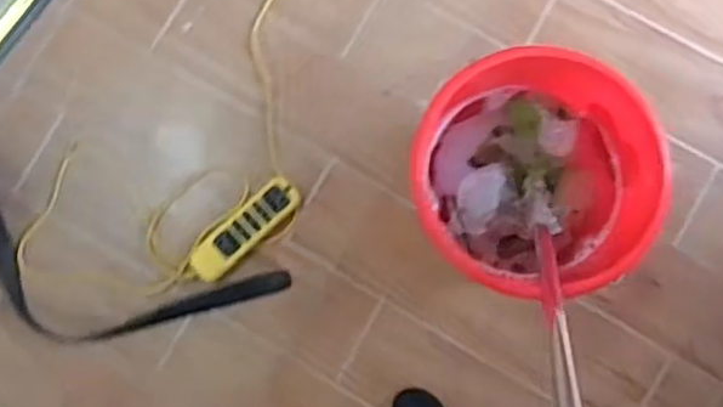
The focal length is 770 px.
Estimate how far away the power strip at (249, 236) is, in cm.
119.8
